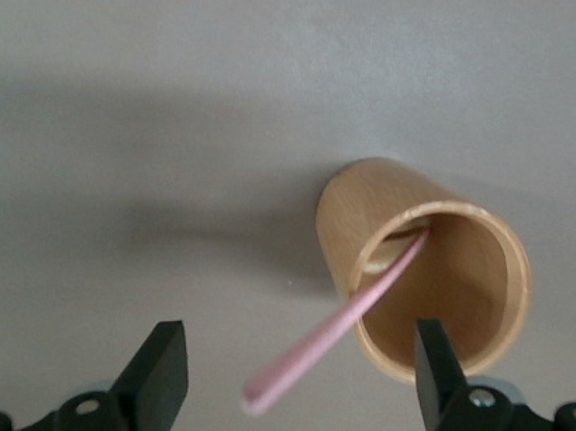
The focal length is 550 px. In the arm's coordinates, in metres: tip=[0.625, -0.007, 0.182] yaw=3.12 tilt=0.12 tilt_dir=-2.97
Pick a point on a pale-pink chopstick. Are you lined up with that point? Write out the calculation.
Pale-pink chopstick: pixel (333, 338)
Spot straight below the gripper: (282, 214)
Error right in the picture ≈ 0.013 m
Error up in the picture ≈ -0.013 m
Picture right, in the arm's axes = (cos(yaw), sin(yaw)) = (cos(3.12), sin(3.12)) = (-1.000, 0.022)
Picture up, in the arm's axes = (-sin(yaw), cos(yaw)) = (-0.022, -1.000)
Move = error right × picture right + error up × picture up = 0.013 × (-1.000, 0.022) + (-0.013) × (-0.022, -1.000) = (-0.013, 0.013) m
Target = tip + move = (0.625, -0.007) + (-0.013, 0.013) = (0.612, 0.006) m
Length of the move = √((-0.013)² + 0.013²) = 0.018 m
Lined up (within 0.02 m)? 0.018 < 0.02, so yes
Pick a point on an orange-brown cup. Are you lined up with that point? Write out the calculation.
Orange-brown cup: pixel (445, 289)
Spot straight below the gripper: (282, 214)
Error right in the picture ≈ 0.082 m
Error up in the picture ≈ -0.027 m
Picture right, in the arm's axes = (cos(yaw), sin(yaw)) = (cos(3.12), sin(3.12)) = (-1.000, 0.022)
Picture up, in the arm's axes = (-sin(yaw), cos(yaw)) = (-0.022, -1.000)
Move = error right × picture right + error up × picture up = 0.082 × (-1.000, 0.022) + (-0.027) × (-0.022, -1.000) = (-0.081, 0.029) m
Target = tip + move = (0.625, -0.007) + (-0.081, 0.029) = (0.544, 0.022) m
Length of the move = √((-0.081)² + 0.029²) = 0.086 m
Lined up (within 0.02 m)? 0.086 ≥ 0.02, so no
